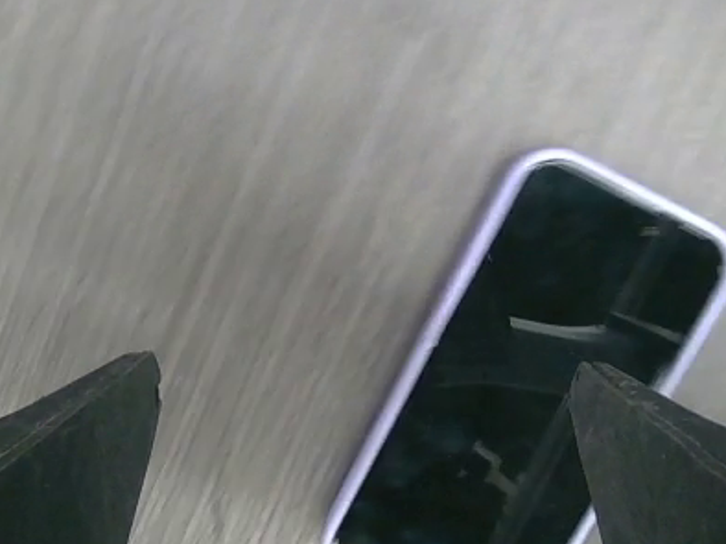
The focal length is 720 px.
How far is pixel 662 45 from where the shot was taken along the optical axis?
0.21m

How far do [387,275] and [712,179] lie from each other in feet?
0.34

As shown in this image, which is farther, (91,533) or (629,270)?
(629,270)

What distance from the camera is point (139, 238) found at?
0.22 meters

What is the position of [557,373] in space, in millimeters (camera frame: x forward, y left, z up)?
(218, -59, -31)

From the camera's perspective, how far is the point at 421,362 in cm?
21.7

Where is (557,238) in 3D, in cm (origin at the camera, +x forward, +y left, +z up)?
(21.1, -5.7, 1.0)

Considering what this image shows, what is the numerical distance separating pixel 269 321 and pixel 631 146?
12.3 cm

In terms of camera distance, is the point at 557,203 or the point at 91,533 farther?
the point at 557,203

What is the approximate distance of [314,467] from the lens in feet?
0.77

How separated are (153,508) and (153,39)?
5.80 inches

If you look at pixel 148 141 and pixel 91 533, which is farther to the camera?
pixel 148 141

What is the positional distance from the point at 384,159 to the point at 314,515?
11.8 centimetres

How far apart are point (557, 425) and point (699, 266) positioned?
0.06 metres

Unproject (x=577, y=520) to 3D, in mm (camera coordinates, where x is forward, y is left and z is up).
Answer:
(227, -69, -80)

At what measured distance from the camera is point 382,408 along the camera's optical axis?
0.23m

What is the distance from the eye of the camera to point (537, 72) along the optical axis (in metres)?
0.21

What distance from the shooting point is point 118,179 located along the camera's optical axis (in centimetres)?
21.8

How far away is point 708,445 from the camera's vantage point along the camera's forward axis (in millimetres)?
95

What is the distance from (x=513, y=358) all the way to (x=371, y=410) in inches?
1.91

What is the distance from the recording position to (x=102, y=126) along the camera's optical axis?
216 millimetres
